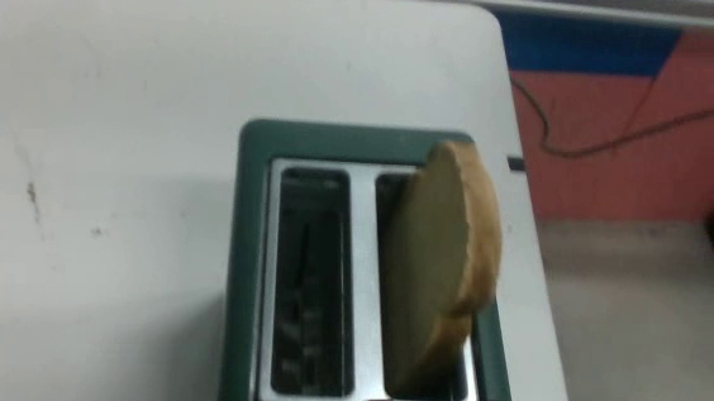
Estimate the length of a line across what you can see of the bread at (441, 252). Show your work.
Actual span ≈ 10.9 cm
Opposite edges: (441, 143), (441, 382)
Apparent span = 382 - 143 = 239 px
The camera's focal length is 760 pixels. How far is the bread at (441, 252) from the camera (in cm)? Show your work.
Distance = focal length · actual span / apparent span = 760 · 10.9 / 239 = 34.7 cm
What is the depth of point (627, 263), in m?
1.29
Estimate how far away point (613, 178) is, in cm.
124.3
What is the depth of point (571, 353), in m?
1.18
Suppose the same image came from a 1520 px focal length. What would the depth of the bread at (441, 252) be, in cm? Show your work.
Distance = focal length · actual span / apparent span = 1520 · 10.9 / 239 = 69.3 cm
